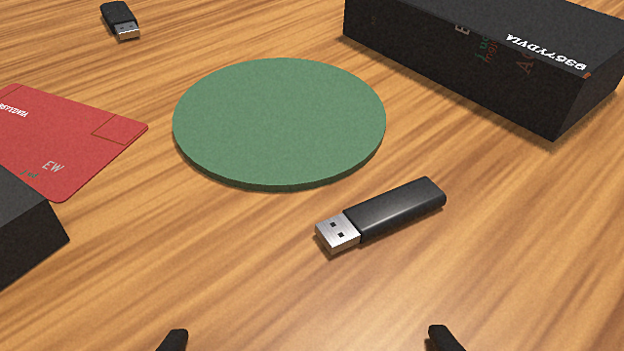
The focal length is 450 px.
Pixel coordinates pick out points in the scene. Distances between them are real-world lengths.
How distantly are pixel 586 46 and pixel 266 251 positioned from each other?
0.549ft

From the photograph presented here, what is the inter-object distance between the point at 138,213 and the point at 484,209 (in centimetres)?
13.2

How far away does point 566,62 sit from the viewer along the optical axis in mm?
188

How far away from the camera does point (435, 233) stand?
0.539ft

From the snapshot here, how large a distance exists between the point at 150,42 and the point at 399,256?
197 millimetres

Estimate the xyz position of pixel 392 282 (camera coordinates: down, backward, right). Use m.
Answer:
(0.036, -0.149, 0.027)

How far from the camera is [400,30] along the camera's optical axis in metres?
0.24

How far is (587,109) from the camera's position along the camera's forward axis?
21.6 cm

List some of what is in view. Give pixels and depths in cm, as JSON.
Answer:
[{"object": "coaster", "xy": [279, 125], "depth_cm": 20.2}, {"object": "box", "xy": [501, 53], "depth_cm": 20.2}, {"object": "USB stick", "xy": [379, 214], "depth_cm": 16.1}, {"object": "card", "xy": [58, 139], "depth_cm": 19.6}]

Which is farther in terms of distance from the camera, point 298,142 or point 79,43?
point 79,43

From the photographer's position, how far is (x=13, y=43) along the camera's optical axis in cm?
25.9

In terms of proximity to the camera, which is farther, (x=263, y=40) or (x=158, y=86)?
(x=263, y=40)

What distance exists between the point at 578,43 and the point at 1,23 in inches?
12.74

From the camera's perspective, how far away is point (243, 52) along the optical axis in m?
0.26

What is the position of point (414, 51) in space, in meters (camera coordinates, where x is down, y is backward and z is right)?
(-0.067, -0.239, 0.055)

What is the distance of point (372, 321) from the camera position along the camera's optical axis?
13.9 cm

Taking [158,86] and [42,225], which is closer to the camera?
[42,225]

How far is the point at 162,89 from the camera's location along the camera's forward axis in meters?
0.23
